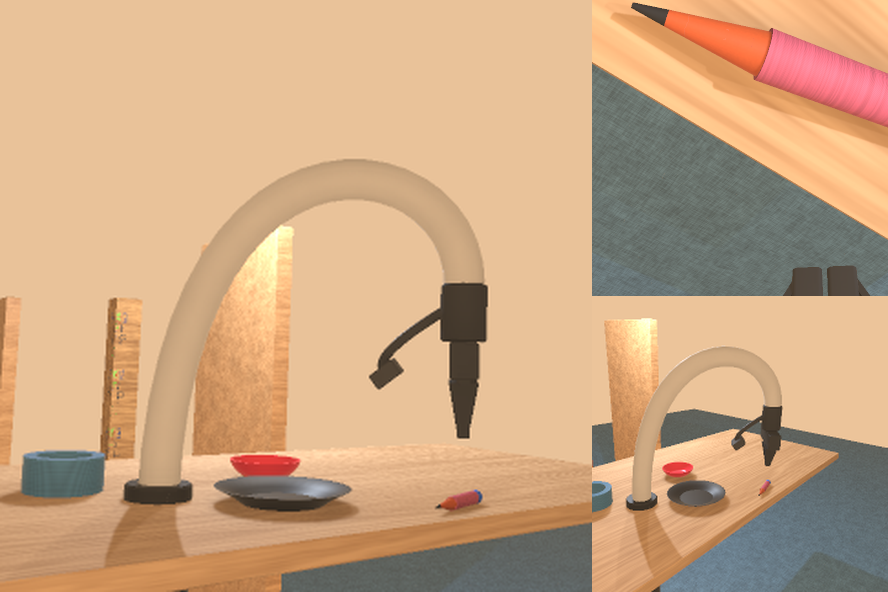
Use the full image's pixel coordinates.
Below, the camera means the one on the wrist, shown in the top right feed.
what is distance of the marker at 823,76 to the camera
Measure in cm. 16.5 centimeters
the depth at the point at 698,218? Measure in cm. 151.7 centimeters
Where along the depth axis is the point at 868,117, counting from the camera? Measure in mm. 174 millimeters
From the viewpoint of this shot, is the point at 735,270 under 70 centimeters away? no
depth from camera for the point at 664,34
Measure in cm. 17.8 centimeters
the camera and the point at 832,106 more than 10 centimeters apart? yes
